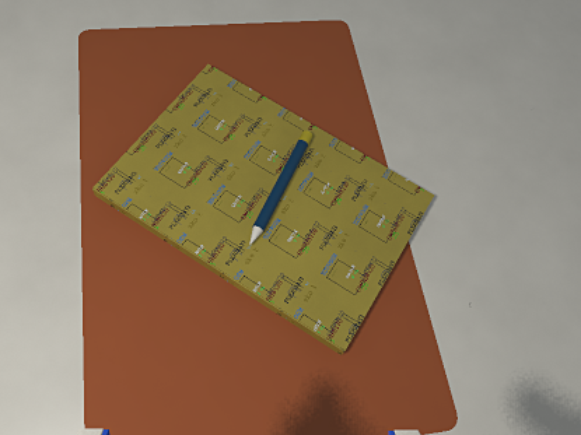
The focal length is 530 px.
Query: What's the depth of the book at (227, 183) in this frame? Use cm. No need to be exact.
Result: 42 centimeters
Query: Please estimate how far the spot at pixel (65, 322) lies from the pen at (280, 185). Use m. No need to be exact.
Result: 0.19 meters
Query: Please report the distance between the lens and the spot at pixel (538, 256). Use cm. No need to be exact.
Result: 44 centimeters
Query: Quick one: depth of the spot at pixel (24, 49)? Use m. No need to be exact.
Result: 0.46 meters
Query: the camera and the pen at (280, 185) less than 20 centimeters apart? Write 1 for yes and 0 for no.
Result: 0
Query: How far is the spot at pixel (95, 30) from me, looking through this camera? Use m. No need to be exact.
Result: 0.48 meters
